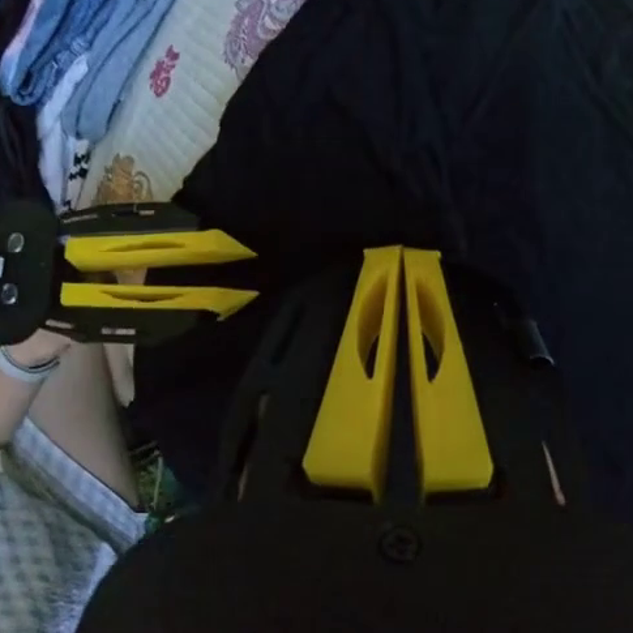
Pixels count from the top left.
> Check whether the spot at (471, 431) lies at a greater depth than the spot at (213, 1).
nope
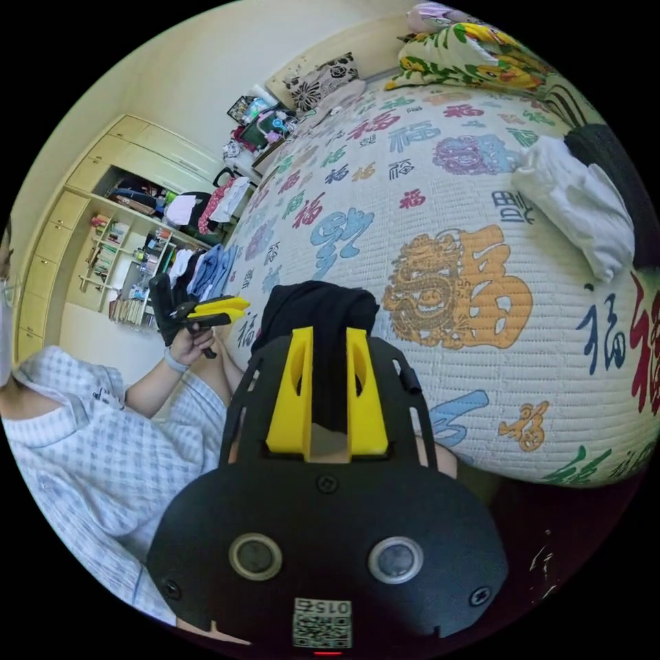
> Check whether the spot at (251, 270) lies at a greater depth than the spot at (185, 409).
yep
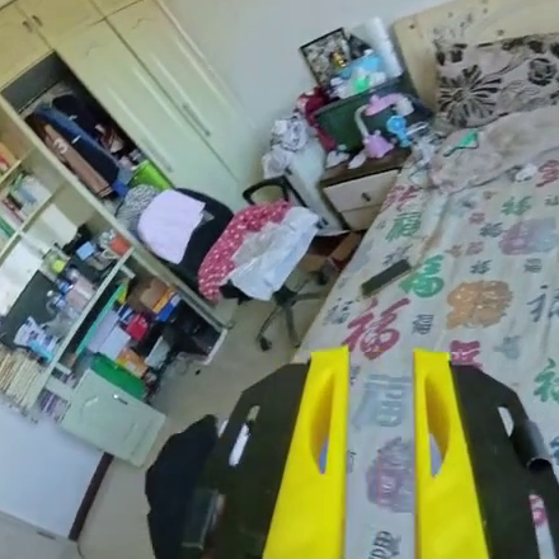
> Check whether the spot at (436, 539) lies at a greater depth than the spot at (403, 132).
nope
